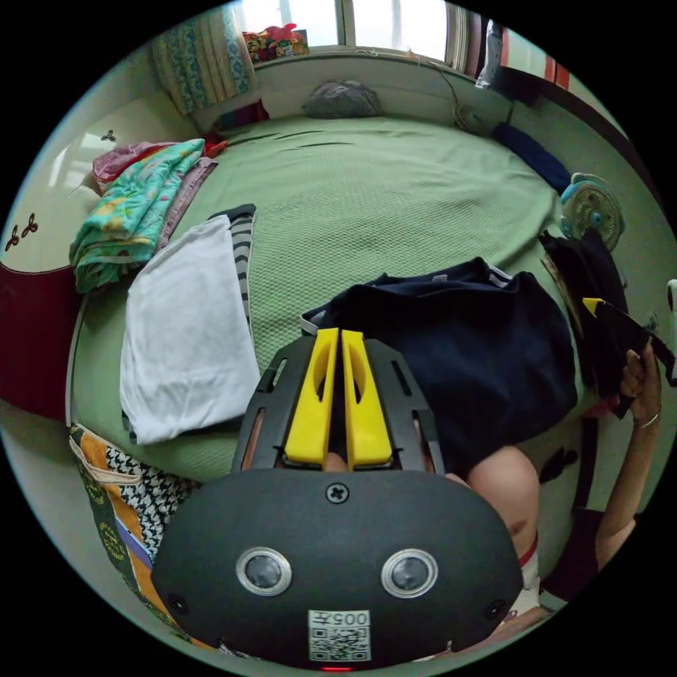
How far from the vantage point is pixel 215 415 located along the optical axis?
0.762 ft

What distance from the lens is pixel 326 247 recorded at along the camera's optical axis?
0.307 meters

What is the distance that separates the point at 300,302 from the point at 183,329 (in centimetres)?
19.8

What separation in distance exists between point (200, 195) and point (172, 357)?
56.9 centimetres

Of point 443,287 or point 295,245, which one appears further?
point 295,245

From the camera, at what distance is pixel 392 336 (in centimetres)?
26.2

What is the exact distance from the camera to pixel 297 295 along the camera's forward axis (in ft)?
0.931

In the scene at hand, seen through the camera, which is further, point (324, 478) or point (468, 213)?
point (468, 213)

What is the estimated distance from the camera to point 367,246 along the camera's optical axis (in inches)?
12.37

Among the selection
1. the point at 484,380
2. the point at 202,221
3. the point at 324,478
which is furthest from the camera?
the point at 202,221

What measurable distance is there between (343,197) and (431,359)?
14.38 inches

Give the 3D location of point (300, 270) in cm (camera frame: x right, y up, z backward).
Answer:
(-6.6, 11.5, -29.5)

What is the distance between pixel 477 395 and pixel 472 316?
0.117m

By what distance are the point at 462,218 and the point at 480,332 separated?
287 millimetres

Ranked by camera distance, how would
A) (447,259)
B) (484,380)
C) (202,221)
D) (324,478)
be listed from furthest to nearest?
(202,221) > (447,259) > (484,380) > (324,478)

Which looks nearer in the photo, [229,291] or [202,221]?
[229,291]

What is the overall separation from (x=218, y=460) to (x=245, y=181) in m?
0.687

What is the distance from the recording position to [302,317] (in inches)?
10.04

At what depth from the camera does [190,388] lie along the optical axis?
0.241m

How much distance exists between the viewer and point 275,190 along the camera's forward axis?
37.8 centimetres

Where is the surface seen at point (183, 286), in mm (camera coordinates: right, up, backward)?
(-279, 100, -274)

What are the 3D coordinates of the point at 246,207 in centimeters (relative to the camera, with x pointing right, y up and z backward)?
(-20.2, 28.6, -33.0)

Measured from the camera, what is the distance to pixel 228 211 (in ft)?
1.094
